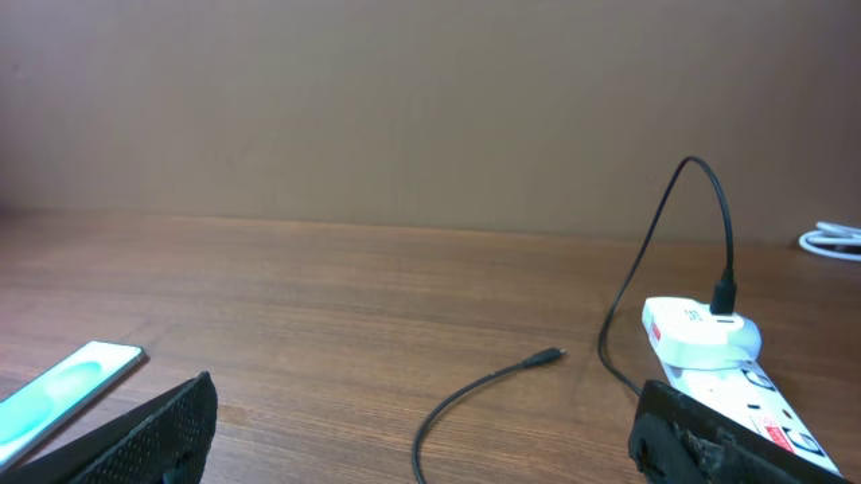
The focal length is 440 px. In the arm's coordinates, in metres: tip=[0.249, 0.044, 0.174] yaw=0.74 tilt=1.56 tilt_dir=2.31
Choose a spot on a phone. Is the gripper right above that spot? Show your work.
Phone: pixel (49, 401)
Where the gripper would land: below the image
Offset right in the image ≈ -0.314 m
Offset up in the image ≈ 0.190 m
Image right, in the arm's axes = (cos(yaw), sin(yaw)) = (cos(0.74), sin(0.74)) = (0.738, 0.674)
Image up, in the arm's axes = (-sin(yaw), cos(yaw)) = (-0.674, 0.738)
Move = offset right × image right + offset up × image up = -0.314 × (0.738, 0.674) + 0.190 × (-0.674, 0.738) = (-0.360, -0.071) m
Goal = tip + move = (0.249, 0.044) + (-0.360, -0.071) = (-0.111, -0.027) m
Distance to move = √((-0.360)² + (-0.071)²) = 0.367 m
Lined up (within 0.02 m)? 0.367 ≥ 0.02, so no
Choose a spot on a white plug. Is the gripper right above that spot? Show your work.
White plug: pixel (701, 340)
Where the gripper would land: below the image
Offset right in the image ≈ 0.193 m
Offset up in the image ≈ 0.181 m
Image right, in the arm's axes = (cos(yaw), sin(yaw)) = (cos(0.74), sin(0.74)) = (0.738, 0.674)
Image up, in the arm's axes = (-sin(yaw), cos(yaw)) = (-0.674, 0.738)
Move = offset right × image right + offset up × image up = 0.193 × (0.738, 0.674) + 0.181 × (-0.674, 0.738) = (0.020, 0.264) m
Goal = tip + move = (0.249, 0.044) + (0.020, 0.264) = (0.269, 0.308) m
Distance to move = √(0.020² + 0.264²) = 0.265 m
Lined up (within 0.02 m)? 0.265 ≥ 0.02, so no
